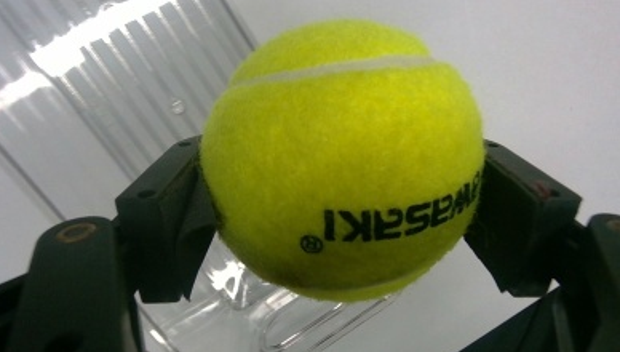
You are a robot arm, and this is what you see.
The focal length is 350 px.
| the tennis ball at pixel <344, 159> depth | 5.3 centimetres |
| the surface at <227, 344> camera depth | 22.3 centimetres |
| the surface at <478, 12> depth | 21.1 centimetres |
